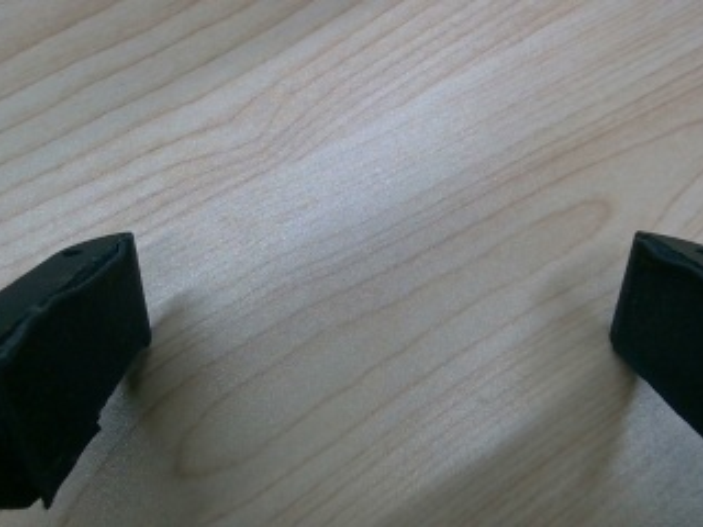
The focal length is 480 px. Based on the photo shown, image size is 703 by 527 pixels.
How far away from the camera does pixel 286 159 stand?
113 millimetres

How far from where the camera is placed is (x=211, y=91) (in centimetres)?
12.0

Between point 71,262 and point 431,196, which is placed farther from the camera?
point 431,196

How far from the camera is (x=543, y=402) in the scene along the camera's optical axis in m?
0.093

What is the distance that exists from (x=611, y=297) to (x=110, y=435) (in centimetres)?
10.4

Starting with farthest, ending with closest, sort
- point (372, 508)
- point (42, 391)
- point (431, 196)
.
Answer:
point (431, 196), point (372, 508), point (42, 391)

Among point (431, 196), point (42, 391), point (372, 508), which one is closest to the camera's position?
point (42, 391)

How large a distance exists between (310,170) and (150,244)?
0.040 metres

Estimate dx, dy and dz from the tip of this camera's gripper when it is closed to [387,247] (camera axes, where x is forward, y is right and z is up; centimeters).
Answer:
(-0.3, 0.4, -0.1)

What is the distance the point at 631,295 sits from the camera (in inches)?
3.21

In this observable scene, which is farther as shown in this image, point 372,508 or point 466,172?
point 466,172

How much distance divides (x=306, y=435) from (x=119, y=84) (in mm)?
98

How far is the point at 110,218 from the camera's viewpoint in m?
0.106

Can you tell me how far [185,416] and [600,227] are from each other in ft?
0.318

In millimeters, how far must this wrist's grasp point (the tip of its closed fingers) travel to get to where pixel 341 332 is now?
22

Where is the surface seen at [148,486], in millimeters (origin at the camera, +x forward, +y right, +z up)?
(86, -37, -41)

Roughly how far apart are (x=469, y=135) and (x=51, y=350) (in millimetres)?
97

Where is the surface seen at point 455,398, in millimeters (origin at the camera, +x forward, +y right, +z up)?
(93, 20, -26)

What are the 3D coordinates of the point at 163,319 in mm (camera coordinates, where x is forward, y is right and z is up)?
(98, -39, -12)

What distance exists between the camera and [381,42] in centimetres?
12.6

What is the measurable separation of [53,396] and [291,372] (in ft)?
0.140

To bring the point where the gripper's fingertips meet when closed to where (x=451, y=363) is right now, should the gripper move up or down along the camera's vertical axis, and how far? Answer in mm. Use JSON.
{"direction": "down", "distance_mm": 24}

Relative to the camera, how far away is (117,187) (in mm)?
109

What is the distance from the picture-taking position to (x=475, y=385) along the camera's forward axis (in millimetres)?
94

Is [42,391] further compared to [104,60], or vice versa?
[104,60]

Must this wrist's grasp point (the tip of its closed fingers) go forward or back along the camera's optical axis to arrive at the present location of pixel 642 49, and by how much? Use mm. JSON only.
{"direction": "forward", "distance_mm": 20}

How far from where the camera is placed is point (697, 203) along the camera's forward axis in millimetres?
110
